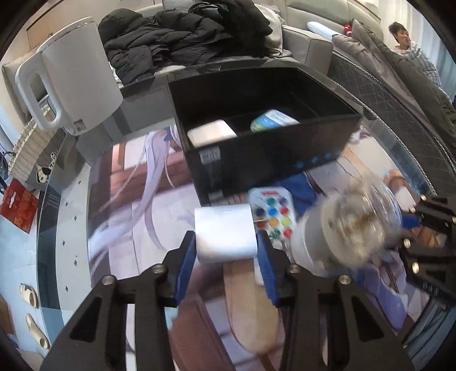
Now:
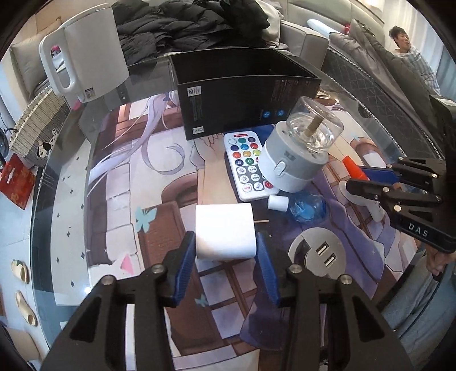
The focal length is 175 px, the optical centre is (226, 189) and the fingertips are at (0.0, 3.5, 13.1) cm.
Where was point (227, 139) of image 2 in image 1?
[253, 198]
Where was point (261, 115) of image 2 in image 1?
[294, 167]
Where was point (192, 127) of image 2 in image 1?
[208, 193]
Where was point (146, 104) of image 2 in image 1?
[144, 146]
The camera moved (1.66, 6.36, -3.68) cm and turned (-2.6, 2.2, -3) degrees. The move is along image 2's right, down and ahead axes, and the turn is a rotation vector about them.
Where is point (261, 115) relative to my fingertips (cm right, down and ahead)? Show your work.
In image 1: (294, 167)
Lens distortion: too large to triangulate
Estimated depth ~ 19.4 cm
Right of the camera ~ 4.2 cm
Down from the camera ~ -8.9 cm
From the fingertips = (right, down, depth) - fingertips = (4.2, -8.9, 19.4) - (0.0, 3.5, 13.1) = (4.2, -12.4, 6.3) cm
Would closing now pinch that exact spot? no
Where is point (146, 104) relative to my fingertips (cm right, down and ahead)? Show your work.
In image 1: (144, 146)
Lens distortion: too large to triangulate
Estimated depth ~ 23.1 cm
Right of the camera ~ -12.5 cm
Down from the camera ~ -13.3 cm
From the fingertips = (right, down, depth) - fingertips = (-12.5, -13.3, 23.1) - (0.0, 3.5, 13.1) = (-12.5, -16.8, 10.0) cm
Would closing now pinch that exact spot? no
